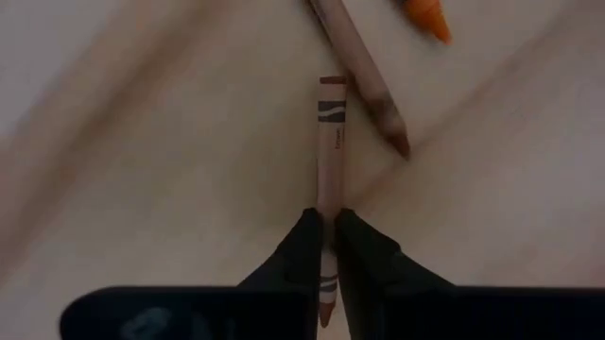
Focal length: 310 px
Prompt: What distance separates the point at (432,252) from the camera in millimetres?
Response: 127 millimeters

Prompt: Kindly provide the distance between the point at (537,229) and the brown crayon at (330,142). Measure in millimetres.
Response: 104 millimeters

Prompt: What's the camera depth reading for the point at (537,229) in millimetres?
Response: 131 millimeters

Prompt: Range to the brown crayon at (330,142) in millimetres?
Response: 99 millimeters

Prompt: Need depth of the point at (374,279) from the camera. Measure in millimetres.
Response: 65 millimeters

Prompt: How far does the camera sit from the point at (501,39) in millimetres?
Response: 106 millimeters

